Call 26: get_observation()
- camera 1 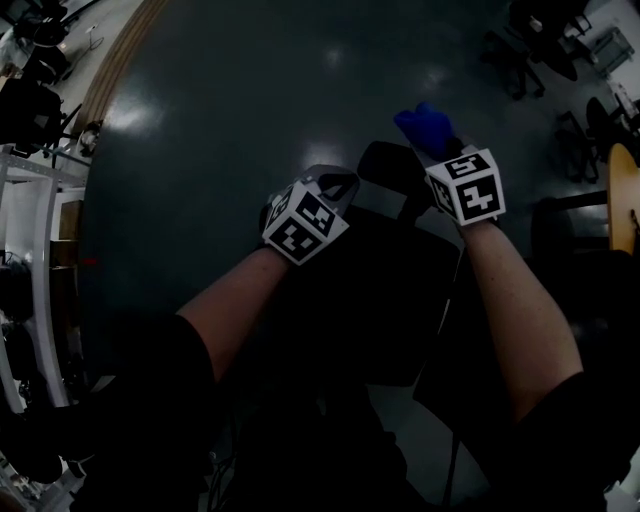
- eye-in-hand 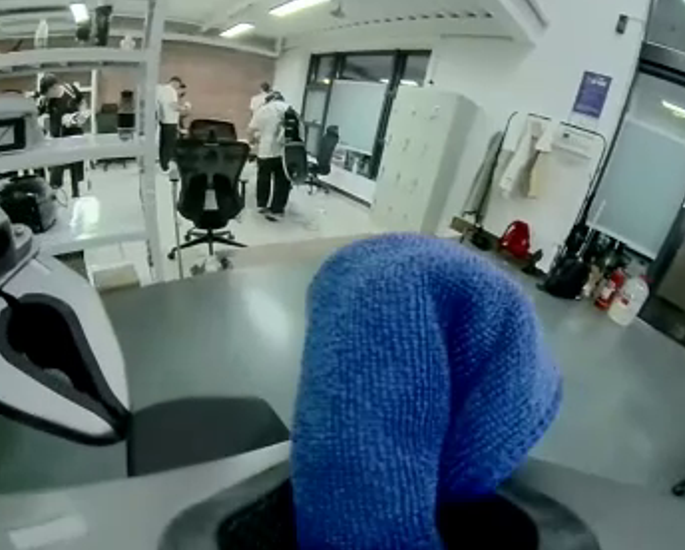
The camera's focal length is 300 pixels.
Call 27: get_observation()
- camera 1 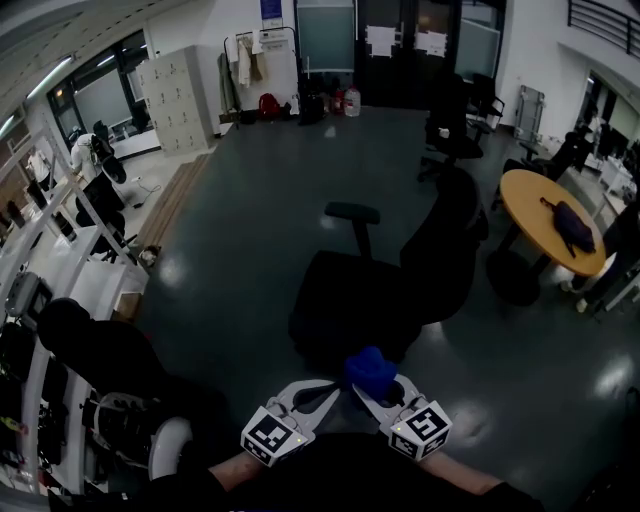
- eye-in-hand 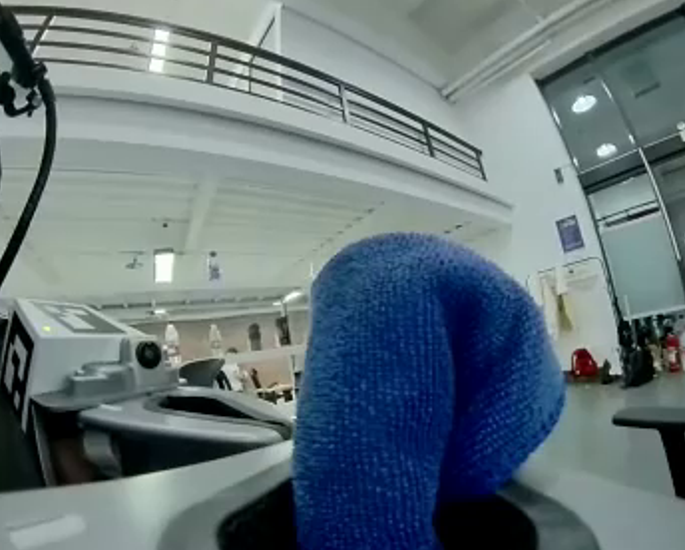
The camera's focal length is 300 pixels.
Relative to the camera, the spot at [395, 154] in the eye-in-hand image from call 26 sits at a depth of 12 feet.
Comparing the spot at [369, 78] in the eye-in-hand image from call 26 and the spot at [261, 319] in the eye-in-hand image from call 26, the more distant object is the spot at [369, 78] in the eye-in-hand image from call 26.
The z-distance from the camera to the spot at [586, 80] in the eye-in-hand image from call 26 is 7 feet.
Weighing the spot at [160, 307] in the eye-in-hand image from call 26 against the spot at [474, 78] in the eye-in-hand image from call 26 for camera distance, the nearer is the spot at [160, 307] in the eye-in-hand image from call 26.
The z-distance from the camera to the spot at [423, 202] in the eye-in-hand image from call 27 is 9 feet.
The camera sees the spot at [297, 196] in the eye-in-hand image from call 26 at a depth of 15 feet.
